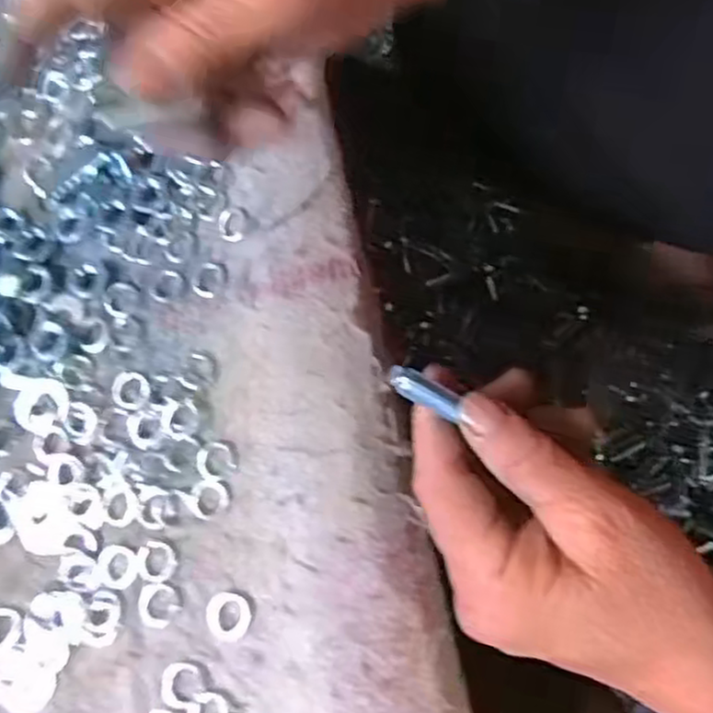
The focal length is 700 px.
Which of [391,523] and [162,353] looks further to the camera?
[162,353]

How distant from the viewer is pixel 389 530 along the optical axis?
0.843ft

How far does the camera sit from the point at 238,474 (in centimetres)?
27.6

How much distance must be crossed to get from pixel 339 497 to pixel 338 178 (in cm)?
12.8

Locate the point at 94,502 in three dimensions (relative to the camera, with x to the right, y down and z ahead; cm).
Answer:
(-9.9, 5.4, 28.4)

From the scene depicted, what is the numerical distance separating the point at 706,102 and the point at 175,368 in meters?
0.382

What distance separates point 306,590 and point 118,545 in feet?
0.250

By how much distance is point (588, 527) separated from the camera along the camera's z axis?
0.209 meters

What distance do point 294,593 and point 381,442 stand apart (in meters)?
0.059

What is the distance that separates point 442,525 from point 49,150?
9.52 inches

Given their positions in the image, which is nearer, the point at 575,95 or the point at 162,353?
the point at 162,353

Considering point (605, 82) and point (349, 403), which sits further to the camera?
point (605, 82)

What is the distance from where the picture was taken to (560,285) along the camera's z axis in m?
0.678

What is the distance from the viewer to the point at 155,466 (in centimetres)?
28.2

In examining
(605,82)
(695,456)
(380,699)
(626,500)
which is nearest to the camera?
(626,500)

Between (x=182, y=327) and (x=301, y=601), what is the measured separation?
116 millimetres

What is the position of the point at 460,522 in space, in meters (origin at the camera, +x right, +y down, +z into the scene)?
(0.033, 0.050, 0.222)

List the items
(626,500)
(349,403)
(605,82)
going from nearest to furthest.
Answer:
(626,500) → (349,403) → (605,82)

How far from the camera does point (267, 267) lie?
11.17 inches

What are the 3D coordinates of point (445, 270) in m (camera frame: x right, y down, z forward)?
(0.096, -0.093, 0.731)

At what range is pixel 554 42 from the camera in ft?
1.444

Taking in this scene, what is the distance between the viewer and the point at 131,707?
10.60 inches

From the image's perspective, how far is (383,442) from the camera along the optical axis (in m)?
0.265
